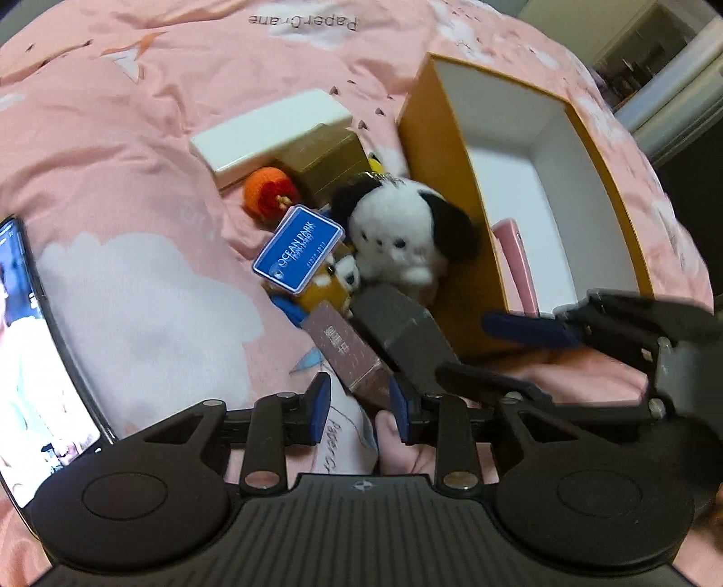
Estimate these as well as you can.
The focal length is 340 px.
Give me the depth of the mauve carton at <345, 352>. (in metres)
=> 0.187 m
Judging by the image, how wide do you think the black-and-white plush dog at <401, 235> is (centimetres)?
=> 10.1 cm
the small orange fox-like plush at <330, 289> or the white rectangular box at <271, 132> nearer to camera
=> the small orange fox-like plush
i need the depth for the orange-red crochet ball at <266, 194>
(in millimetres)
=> 241 mm
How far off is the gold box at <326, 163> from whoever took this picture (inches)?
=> 9.8 in
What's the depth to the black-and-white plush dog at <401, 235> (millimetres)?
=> 222 mm
